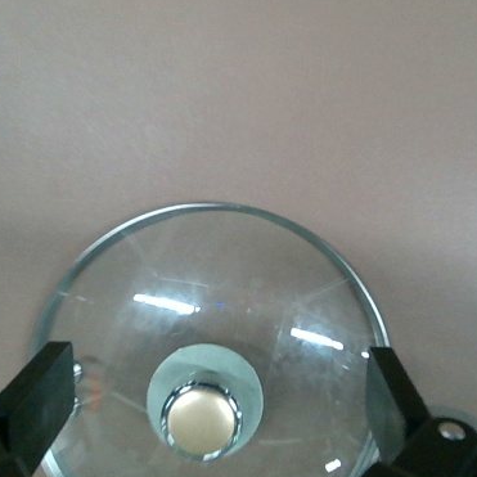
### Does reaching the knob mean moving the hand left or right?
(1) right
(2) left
2

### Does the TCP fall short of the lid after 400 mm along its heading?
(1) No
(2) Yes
1

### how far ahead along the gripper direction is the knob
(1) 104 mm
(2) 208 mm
1

